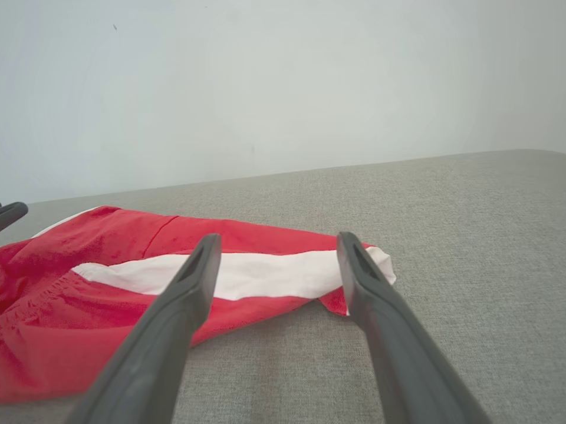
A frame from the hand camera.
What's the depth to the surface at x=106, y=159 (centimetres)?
64.0

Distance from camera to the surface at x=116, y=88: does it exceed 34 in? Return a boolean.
False

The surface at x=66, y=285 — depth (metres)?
0.212

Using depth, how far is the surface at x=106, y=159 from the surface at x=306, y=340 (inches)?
25.1

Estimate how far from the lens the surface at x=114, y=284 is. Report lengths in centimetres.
21.3

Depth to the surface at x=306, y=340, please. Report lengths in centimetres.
18.5

